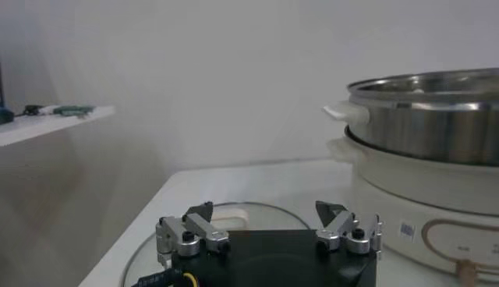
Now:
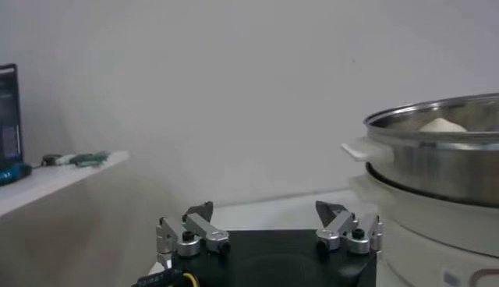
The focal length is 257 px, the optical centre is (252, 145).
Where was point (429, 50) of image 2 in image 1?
[420, 26]
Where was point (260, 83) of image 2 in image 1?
[251, 47]
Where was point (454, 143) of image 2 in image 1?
[426, 103]
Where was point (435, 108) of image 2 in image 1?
[415, 81]
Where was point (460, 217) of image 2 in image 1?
[421, 173]
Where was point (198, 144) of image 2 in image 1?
[186, 105]
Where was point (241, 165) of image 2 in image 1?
[227, 129]
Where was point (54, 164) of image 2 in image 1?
[38, 113]
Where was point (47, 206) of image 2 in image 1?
[30, 158]
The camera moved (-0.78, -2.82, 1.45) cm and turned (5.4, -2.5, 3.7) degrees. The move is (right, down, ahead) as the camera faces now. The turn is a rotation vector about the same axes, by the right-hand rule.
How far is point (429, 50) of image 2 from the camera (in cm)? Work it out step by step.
In image 1: (420, 26)
Lens distortion: small
With the camera's turn undone = (420, 26) rotated by (-5.4, 2.5, -3.7) degrees = (422, 41)
Disparity in y = 41 − 50 = -9 px, too small to triangulate
Depth by eye ≈ 59.7 cm
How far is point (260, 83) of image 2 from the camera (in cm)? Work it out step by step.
In image 1: (251, 47)
Lens distortion: small
With the camera's turn undone = (251, 47) rotated by (-5.4, 2.5, -3.7) degrees = (257, 74)
Disparity in y = 74 − 83 = -9 px, too small to triangulate
Depth by eye ≈ 64.1 cm
